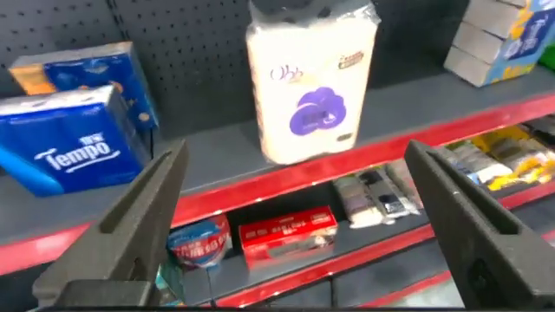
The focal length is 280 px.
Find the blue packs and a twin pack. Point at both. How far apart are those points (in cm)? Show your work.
Blue packs: at (64, 156), depth ≈ 37.3 cm
Twin pack: at (309, 87), depth ≈ 36.1 cm
Difference across the image ≈ 33.3 cm
Depth difference = 37.3 - 36.1 = 1.2 cm
Straight-line distance = sqrt(difference across the image^2 + depth difference^2) = sqrt(33.3^2 + 1.2^2) = 33.3 cm
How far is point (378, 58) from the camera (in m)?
0.68
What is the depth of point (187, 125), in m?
0.53
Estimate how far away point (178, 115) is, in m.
0.56
